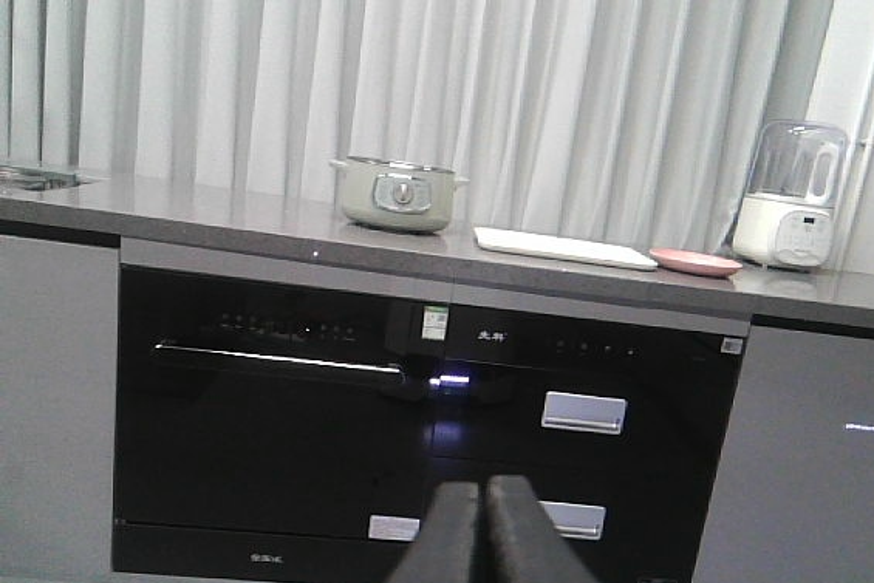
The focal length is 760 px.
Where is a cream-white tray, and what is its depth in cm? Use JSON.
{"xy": [565, 249], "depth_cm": 168.4}
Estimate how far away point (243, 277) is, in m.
1.384
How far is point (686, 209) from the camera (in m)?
2.071
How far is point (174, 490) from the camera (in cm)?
147.6
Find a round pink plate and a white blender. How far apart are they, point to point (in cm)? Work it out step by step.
Round pink plate: at (696, 260), depth ≈ 169.6 cm
White blender: at (789, 195), depth ≈ 191.9 cm
Gap across the image ≈ 34.8 cm
Depth gap = 191.9 - 169.6 = 22.3 cm
Total distance = sqrt(gap across the image^2 + depth gap^2) = sqrt(34.8^2 + 22.3^2) = 41.3 cm
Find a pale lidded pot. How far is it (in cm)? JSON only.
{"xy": [399, 192], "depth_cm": 154.8}
